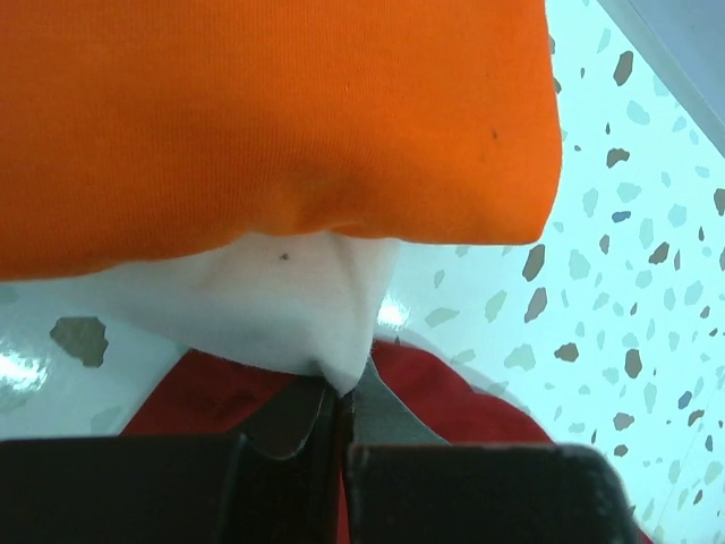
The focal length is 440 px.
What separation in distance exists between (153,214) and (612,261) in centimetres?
24.7

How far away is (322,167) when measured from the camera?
0.098 metres

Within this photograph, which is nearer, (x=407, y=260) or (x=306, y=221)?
(x=306, y=221)

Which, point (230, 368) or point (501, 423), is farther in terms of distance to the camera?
point (501, 423)

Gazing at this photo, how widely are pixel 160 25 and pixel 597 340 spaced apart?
262mm

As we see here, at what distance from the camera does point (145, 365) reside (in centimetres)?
15.7

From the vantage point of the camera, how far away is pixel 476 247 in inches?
8.35

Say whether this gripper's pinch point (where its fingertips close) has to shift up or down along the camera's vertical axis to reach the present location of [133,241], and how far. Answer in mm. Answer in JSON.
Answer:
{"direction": "up", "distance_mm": 32}

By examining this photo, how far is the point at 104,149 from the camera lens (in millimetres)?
88

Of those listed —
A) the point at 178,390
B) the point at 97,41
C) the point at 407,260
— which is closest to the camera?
the point at 97,41

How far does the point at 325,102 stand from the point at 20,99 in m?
0.058

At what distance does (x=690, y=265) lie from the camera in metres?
0.289

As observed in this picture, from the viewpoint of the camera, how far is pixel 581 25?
8.72 inches

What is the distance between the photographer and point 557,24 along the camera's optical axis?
215mm

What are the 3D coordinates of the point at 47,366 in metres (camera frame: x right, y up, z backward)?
(-0.107, -0.030, -0.145)

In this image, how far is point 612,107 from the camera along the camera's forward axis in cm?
23.9

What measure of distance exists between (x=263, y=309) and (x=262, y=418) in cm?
3.9

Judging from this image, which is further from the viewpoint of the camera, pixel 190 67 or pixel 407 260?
pixel 407 260

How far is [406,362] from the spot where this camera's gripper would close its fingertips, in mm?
58

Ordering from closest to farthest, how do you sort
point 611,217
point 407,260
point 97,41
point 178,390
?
point 97,41 → point 178,390 → point 407,260 → point 611,217

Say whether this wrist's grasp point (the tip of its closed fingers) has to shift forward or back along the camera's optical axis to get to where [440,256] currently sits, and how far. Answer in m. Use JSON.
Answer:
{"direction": "forward", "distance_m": 0.056}

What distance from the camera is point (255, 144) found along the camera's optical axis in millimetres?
92

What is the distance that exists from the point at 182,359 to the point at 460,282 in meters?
0.125

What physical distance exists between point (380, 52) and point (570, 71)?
6.61 inches

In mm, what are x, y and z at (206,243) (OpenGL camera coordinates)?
(-38, 8, -102)

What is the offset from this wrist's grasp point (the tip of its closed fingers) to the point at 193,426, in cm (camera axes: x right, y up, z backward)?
(-5.6, -3.0, -1.1)

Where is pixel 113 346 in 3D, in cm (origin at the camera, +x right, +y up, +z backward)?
(-8.9, -2.4, -15.2)
